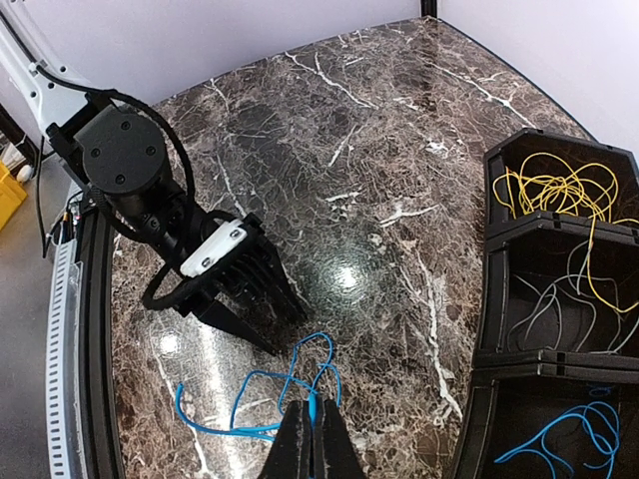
- The surface at (453, 267) to the surface at (259, 372), how far?
Options: 21.5 cm | 13.1 cm | 4.8 cm | 8.0 cm
- 21.5 cm
- the depth at the surface at (341, 151)?
Options: 129.2 cm | 43.5 cm | 74.9 cm
- 43.5 cm
- Depth estimate for the surface at (453, 267), please.
Options: 20.6 cm | 32.0 cm
- 32.0 cm
- Range to the surface at (284, 21)?
Options: 61.6 cm | 121.4 cm
- 61.6 cm
- the surface at (113, 52) or the surface at (259, 372) nearer to camera
Options: the surface at (259, 372) | the surface at (113, 52)
- the surface at (259, 372)
- Is the surface at (253, 115) farther from the camera than the surface at (426, 444), or is it the other way around?
Options: the surface at (426, 444) | the surface at (253, 115)
- the surface at (253, 115)
